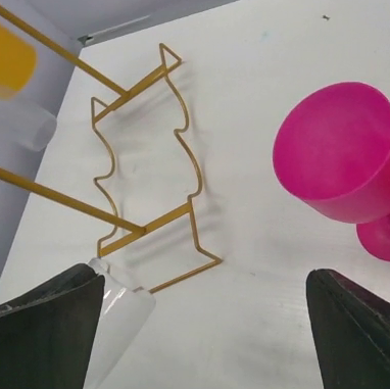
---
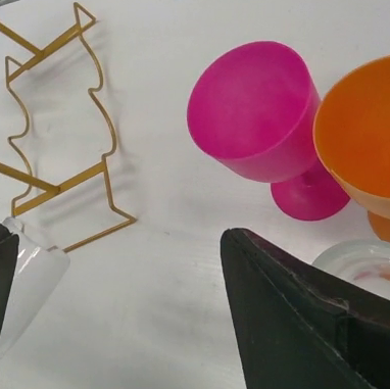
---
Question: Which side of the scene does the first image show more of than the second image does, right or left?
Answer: Left

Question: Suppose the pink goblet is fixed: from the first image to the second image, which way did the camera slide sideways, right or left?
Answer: Right

